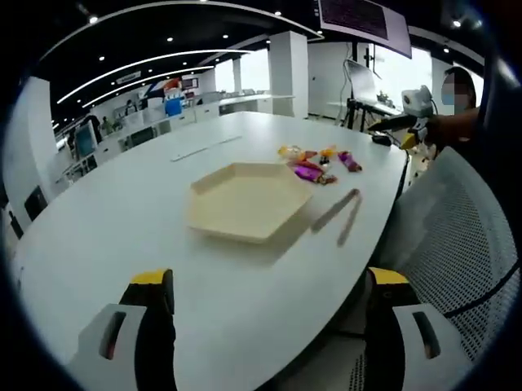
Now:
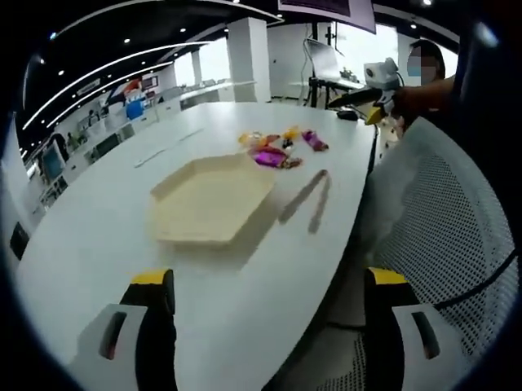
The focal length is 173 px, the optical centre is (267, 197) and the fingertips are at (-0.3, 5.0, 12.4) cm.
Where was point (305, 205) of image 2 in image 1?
[336, 219]
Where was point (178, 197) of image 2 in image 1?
[216, 195]
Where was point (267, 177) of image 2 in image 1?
[304, 189]
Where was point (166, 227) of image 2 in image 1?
[203, 220]
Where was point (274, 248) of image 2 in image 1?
[303, 253]
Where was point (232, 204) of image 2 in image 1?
[269, 209]
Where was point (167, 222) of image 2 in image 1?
[205, 216]
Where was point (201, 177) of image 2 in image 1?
[240, 180]
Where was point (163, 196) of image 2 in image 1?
[203, 191]
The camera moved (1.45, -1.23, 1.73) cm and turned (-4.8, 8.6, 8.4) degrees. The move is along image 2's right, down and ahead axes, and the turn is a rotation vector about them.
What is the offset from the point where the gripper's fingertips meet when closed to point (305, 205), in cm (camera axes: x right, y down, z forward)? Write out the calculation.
Same point in image 1: (336, 219)
Lens distortion: small
With the camera's turn undone = (336, 219) rotated by (4.8, -8.6, -8.4) degrees = (308, 196)
Disparity in y = 196 − 205 = -9 px, too small to triangulate
Depth by eye ≈ 26.0 cm
Right of the camera = (x − centre x) × depth ÷ focal length = (305 − 267) × 26.0 ÷ 173 = 5.7 cm
Down from the camera = (y − centre y) × depth ÷ focal length = (205 − 197) × 26.0 ÷ 173 = 1.2 cm
Offset = (right, down, depth) − fingertips = (5.7, 1.2, 26.0) − (-0.3, 5.0, 12.4) = (6.0, -3.8, 13.6) cm
Between the fingers? no
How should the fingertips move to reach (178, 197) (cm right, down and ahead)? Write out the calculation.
Same point in image 1: (216, 195)
Lens distortion: small
With the camera's turn undone = (216, 195) rotated by (4.8, -8.6, -8.4) degrees = (185, 190)
Disparity in x = 185 − 178 = 7 px, too small to triangulate
Depth by eye ≈ 28.4 cm
Right of the camera ≈ -16.3 cm
Down from the camera ≈ 0.0 cm
Offset = (right, down, depth) − fingertips = (-16.3, 0.0, 28.4) − (-0.3, 5.0, 12.4) = (-16.0, -5.0, 16.0) cm
Between the fingers? no
